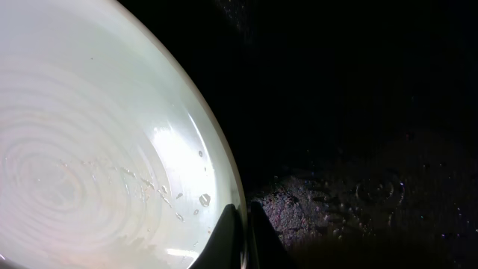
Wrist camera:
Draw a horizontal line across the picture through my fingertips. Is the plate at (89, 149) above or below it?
above
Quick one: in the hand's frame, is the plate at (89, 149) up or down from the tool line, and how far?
2.0 cm up
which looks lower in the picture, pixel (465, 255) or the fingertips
pixel (465, 255)
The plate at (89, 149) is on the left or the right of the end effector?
left
